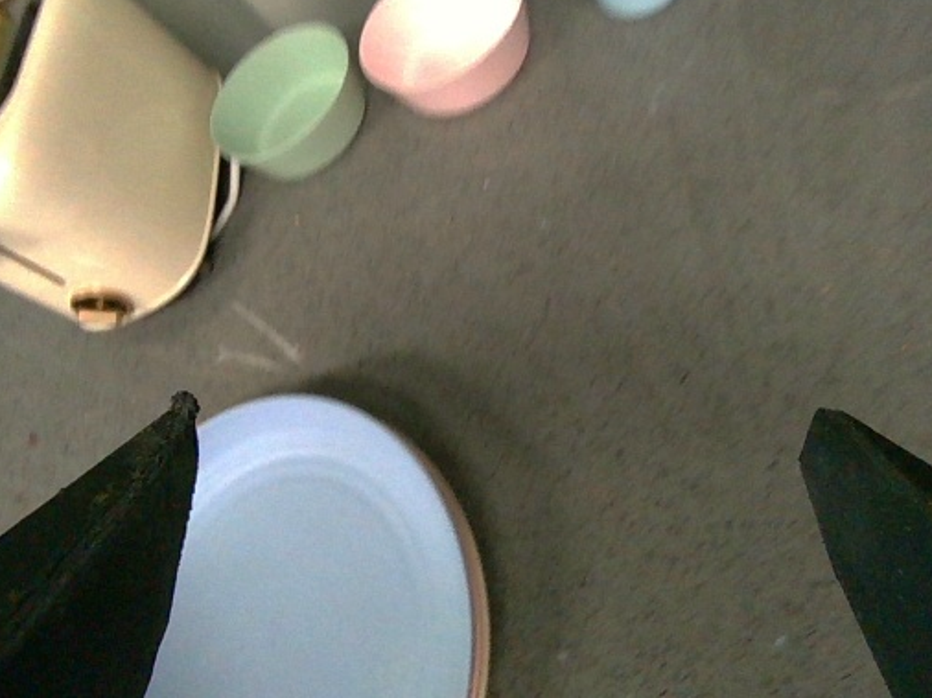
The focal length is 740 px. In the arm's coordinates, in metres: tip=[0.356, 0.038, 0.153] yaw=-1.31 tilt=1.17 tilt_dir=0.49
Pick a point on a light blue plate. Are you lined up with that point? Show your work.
Light blue plate: at (323, 577)
Where the gripper would land if it went straight down: (749, 641)
Gap right in the image ≈ -0.186 m
Gap up in the image ≈ 0.034 m
Image right, in the arm's axes = (cos(yaw), sin(yaw)) = (cos(-1.31), sin(-1.31)) = (0.258, -0.966)
Image up, in the arm's axes = (-sin(yaw), cos(yaw)) = (0.966, 0.258)
Move = gap right · image right + gap up · image up = -0.186 · (0.258, -0.966) + 0.034 · (0.966, 0.258) = (-0.015, 0.188) m
Target = tip + move = (0.356, 0.038) + (-0.015, 0.188) = (0.341, 0.226) m
Distance to move = √((-0.015)² + 0.188²) = 0.189 m
Lined up (within 0.02 m)? 0.189 ≥ 0.02, so no
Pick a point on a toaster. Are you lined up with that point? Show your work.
Toaster: at (81, 199)
Where the gripper would land if it went straight down: (749, 641)
Gap right in the image ≈ -0.307 m
Gap up in the image ≈ 0.234 m
Image right, in the arm's axes = (cos(yaw), sin(yaw)) = (cos(-1.31), sin(-1.31)) = (0.258, -0.966)
Image up, in the arm's axes = (-sin(yaw), cos(yaw)) = (0.966, 0.258)
Move = gap right · image right + gap up · image up = -0.307 · (0.258, -0.966) + 0.234 · (0.966, 0.258) = (0.147, 0.357) m
Target = tip + move = (0.356, 0.038) + (0.147, 0.357) = (0.503, 0.395) m
Distance to move = √(0.147² + 0.357²) = 0.386 m
Lined up (within 0.02 m)? 0.386 ≥ 0.02, so no
